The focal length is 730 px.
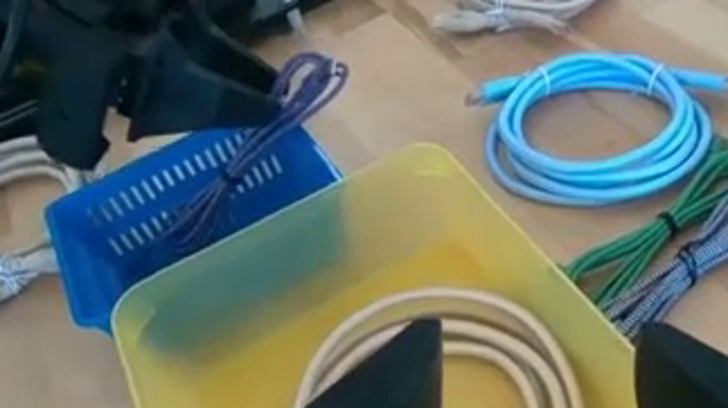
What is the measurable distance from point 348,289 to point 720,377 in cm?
35.9

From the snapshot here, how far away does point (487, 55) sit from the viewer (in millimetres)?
567

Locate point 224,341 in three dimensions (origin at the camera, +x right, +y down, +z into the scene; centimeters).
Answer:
(-7.6, 7.7, 42.9)

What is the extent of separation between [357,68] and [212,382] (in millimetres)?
287

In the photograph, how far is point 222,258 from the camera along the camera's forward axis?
16.17 inches

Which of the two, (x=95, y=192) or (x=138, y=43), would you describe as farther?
(x=95, y=192)

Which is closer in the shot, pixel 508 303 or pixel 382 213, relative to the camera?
pixel 508 303

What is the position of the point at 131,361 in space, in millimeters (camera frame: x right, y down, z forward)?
(-106, 74, 362)

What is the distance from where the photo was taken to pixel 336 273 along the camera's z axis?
435 millimetres

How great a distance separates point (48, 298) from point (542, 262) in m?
0.328

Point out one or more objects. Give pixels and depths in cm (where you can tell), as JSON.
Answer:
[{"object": "cable", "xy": [291, 109]}, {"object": "blue basket", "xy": [188, 194], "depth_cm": 49.8}]

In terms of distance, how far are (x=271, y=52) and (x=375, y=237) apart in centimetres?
27.6

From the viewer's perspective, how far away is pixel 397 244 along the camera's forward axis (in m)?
0.434

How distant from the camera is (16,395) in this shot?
449 mm

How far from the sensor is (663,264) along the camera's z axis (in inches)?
15.07

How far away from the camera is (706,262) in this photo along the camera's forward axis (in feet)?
1.200

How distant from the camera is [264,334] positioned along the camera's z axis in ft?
1.396

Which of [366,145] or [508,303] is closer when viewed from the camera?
[508,303]
